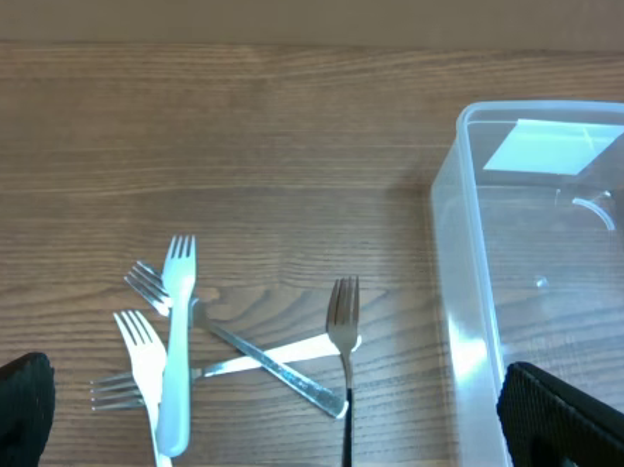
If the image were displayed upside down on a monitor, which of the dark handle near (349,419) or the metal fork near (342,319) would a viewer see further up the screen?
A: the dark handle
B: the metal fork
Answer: A
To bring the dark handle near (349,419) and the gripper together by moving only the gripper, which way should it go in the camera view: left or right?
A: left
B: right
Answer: B
